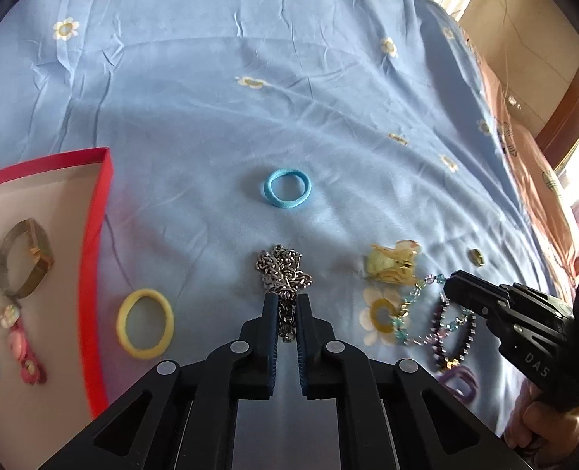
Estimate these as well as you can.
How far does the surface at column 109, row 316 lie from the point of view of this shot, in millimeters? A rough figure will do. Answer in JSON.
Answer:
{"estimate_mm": 102}
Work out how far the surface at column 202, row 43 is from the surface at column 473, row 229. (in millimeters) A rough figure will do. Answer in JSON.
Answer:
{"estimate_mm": 456}
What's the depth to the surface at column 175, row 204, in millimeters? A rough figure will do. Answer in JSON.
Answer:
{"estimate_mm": 158}
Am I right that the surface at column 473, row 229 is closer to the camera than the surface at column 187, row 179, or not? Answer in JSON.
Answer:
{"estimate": false}
